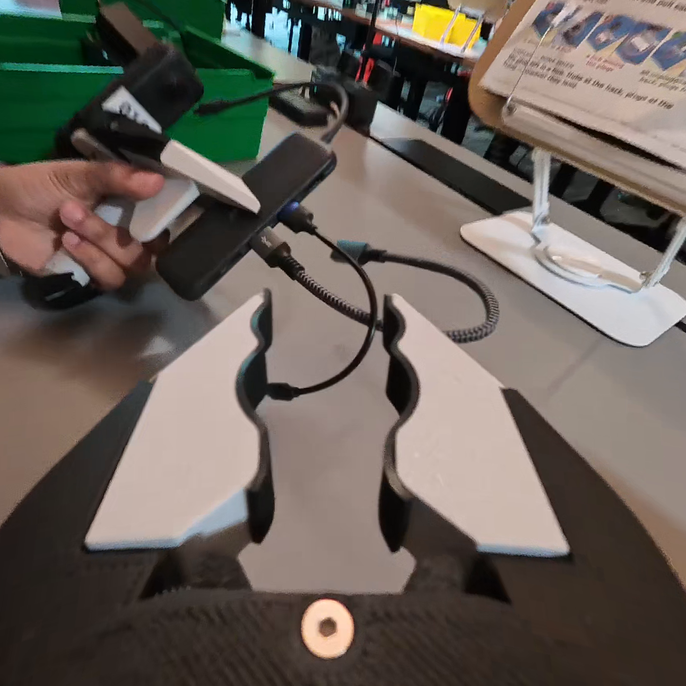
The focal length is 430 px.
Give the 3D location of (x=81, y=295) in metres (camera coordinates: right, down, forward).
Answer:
(-0.174, -0.032, 0.278)

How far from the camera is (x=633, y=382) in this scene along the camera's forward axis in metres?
0.365

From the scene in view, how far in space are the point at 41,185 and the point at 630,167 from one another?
41.5 centimetres

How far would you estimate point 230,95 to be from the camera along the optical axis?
46.2 cm

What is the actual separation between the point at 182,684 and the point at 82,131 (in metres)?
0.315

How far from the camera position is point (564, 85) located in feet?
1.205

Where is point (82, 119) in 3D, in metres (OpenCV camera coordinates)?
(-0.169, -0.146, 0.268)

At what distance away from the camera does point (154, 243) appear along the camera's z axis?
281 millimetres

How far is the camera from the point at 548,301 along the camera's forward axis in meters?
0.434

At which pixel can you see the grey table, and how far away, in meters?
(620, 458), 0.299 meters

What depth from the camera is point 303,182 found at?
23.2 centimetres

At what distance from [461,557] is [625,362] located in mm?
390

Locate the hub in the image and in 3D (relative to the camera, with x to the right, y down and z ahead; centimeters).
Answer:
[261, 204], at (-4.6, -7.8, 23.5)

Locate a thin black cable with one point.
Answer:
[363,320]

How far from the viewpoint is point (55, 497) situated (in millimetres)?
68

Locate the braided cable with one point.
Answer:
(493, 310)

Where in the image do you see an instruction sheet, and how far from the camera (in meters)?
(675, 17), 0.327 meters

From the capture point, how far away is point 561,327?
1.326 feet
